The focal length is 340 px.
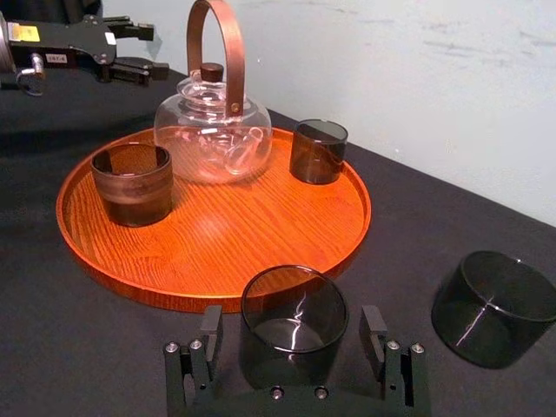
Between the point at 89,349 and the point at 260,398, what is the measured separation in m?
0.165

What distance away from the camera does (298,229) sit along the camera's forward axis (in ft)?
1.145

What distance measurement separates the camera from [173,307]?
0.258 meters

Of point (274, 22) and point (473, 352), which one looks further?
point (274, 22)

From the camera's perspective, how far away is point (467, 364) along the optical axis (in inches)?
9.71

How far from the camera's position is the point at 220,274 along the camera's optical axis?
0.290m

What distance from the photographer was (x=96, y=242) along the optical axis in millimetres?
306

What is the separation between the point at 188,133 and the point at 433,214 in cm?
29.3

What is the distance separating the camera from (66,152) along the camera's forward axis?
44.1cm

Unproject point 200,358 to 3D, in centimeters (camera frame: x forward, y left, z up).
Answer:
(14.8, 3.5, -6.3)

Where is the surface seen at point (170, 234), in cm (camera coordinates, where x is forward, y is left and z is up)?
(32.5, 10.4, -2.0)

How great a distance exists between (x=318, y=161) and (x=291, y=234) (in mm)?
110

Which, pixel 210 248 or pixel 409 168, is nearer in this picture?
pixel 210 248

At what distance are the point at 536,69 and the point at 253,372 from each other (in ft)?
1.377

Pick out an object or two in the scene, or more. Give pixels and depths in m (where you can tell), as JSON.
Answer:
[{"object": "smoky dark glass", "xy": [294, 326]}, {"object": "round orange-brown tray", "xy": [218, 235], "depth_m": 0.331}]

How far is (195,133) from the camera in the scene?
1.195ft

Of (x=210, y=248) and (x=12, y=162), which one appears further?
(x=12, y=162)

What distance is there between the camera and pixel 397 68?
46.1 cm
